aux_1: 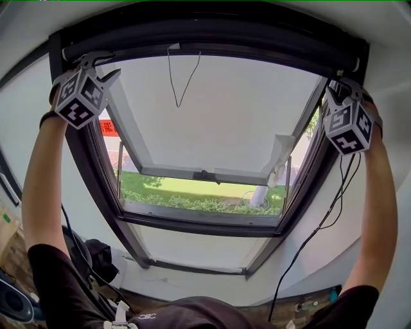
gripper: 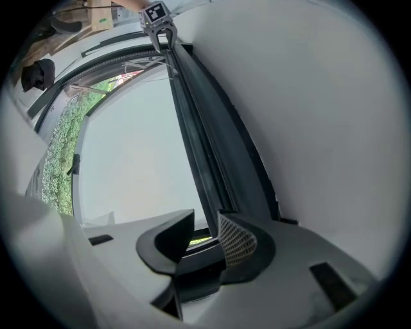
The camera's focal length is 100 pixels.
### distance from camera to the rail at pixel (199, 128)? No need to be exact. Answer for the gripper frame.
Its depth is about 178 mm.

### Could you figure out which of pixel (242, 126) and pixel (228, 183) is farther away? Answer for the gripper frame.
Pixel (242, 126).

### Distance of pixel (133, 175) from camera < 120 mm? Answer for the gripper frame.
nope

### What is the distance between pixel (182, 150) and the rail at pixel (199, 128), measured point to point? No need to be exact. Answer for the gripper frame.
Best guess: 142 mm.

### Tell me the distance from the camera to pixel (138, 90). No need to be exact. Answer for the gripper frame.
Estimated at 400 mm.

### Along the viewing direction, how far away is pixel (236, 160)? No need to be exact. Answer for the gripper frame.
Close to 157 mm.

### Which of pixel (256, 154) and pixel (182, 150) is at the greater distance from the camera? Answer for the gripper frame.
I think pixel (182, 150).

